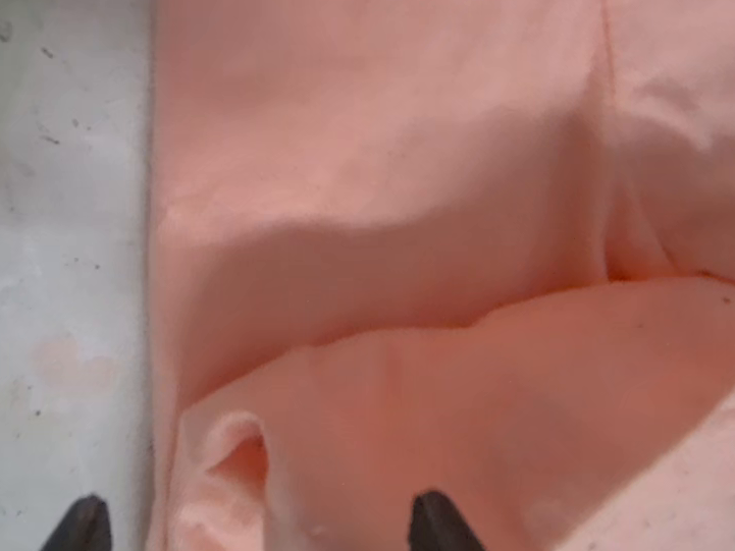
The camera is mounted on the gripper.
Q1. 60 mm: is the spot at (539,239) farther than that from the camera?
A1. Yes

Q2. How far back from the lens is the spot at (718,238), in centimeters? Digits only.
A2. 14.9

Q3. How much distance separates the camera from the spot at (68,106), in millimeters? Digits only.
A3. 105

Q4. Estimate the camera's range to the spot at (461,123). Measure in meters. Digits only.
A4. 0.126

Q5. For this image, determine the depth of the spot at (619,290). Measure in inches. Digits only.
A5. 5.7

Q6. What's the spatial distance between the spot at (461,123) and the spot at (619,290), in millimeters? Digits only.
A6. 45

